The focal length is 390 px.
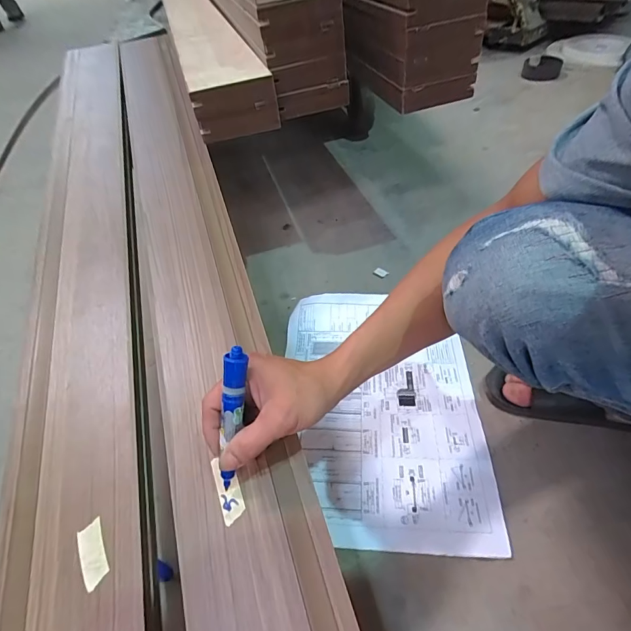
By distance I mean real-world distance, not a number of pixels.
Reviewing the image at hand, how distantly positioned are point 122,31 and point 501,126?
134.8cm

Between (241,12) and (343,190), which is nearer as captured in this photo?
(241,12)

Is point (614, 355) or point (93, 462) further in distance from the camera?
point (93, 462)

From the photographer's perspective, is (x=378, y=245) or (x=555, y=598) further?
(x=378, y=245)

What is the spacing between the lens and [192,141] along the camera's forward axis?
69.0 centimetres

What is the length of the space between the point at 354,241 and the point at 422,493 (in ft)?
1.828

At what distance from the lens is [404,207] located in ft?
3.169

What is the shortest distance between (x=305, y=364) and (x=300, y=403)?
0.145ft

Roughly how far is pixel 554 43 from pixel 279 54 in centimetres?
148.4

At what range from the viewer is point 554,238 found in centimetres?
24.8

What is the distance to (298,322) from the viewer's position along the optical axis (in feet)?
2.355

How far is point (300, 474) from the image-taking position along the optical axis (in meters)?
0.365

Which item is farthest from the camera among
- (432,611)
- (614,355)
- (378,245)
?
(378,245)

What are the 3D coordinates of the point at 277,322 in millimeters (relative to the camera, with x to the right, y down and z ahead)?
(-72, 13, 749)

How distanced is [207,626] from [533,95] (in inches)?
66.41

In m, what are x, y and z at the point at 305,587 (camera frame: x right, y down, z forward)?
(-0.008, 0.218, 0.314)

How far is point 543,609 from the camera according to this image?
423mm

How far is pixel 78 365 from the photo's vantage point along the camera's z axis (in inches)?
16.72

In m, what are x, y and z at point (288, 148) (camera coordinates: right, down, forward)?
(-0.081, -0.510, 1.199)

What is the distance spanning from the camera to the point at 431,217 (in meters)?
0.907

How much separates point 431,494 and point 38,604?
41.7 cm

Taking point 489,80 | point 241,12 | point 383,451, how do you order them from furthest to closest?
point 489,80
point 241,12
point 383,451

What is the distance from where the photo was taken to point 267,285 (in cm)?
81.2
